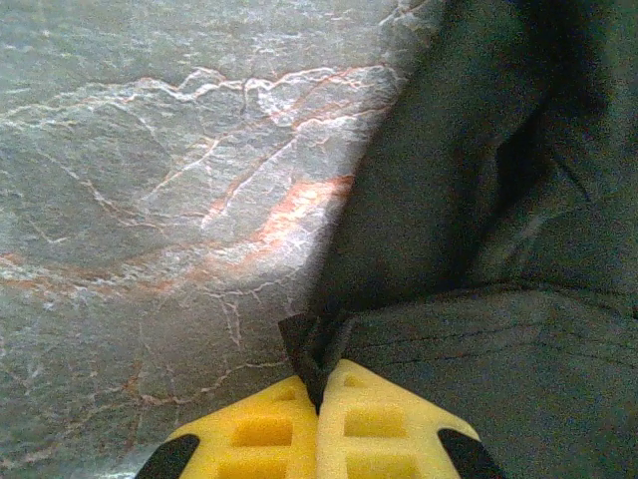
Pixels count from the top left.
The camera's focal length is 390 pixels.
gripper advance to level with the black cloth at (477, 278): 31 mm
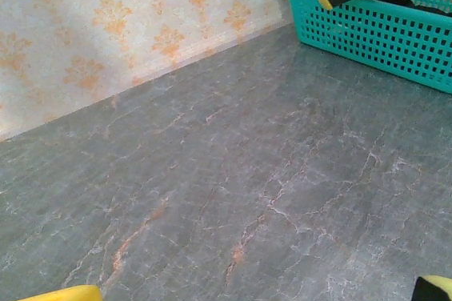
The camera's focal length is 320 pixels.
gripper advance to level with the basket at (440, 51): 365 mm
